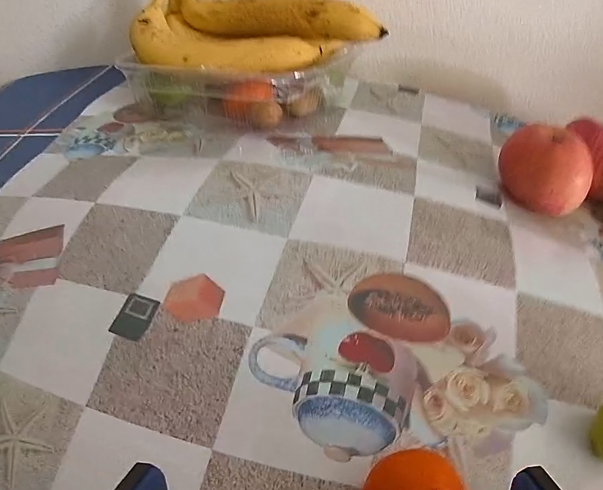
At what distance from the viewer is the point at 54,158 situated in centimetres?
30.5

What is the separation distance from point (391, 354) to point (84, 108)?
0.381m

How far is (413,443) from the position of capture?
158mm

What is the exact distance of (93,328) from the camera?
19.1 cm

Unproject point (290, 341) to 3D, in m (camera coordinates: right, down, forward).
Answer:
(-0.005, 0.045, 0.190)

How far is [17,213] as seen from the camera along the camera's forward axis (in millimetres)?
255

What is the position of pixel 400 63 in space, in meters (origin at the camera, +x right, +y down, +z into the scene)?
(0.095, -0.192, 0.391)

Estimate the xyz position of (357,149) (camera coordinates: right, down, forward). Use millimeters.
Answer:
(41, -74, 309)

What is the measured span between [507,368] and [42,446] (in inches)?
9.12

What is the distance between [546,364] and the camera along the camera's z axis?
0.185 metres

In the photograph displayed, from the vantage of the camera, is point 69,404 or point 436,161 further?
point 436,161

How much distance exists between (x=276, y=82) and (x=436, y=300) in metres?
0.186

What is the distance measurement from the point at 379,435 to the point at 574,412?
108mm

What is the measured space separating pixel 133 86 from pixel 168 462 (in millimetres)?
313

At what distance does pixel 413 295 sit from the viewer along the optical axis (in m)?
0.211

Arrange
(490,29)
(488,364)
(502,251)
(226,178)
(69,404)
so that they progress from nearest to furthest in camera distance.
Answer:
(69,404) → (488,364) → (502,251) → (226,178) → (490,29)

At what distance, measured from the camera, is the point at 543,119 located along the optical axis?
376mm

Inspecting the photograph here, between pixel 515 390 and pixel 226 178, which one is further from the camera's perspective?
pixel 226 178

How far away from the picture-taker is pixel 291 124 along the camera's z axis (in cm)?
33.2

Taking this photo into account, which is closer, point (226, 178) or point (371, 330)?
point (371, 330)

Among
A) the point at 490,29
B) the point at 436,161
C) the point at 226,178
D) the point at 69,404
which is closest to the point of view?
the point at 69,404

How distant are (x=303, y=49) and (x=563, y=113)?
275mm

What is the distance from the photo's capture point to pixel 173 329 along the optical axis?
0.630 feet
